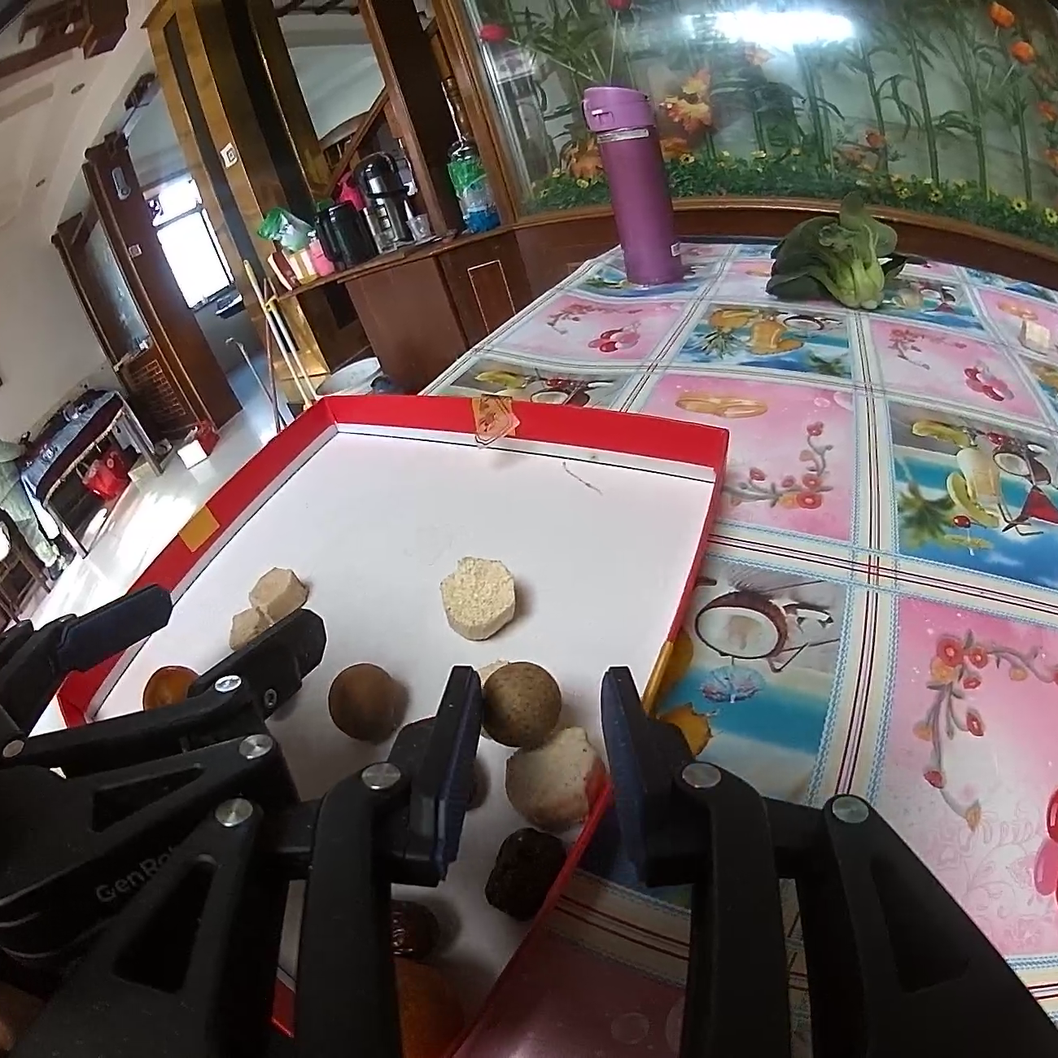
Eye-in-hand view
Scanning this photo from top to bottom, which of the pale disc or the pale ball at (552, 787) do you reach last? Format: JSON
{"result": "the pale ball"}

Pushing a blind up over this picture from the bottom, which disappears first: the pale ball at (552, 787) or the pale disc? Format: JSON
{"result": "the pale ball"}

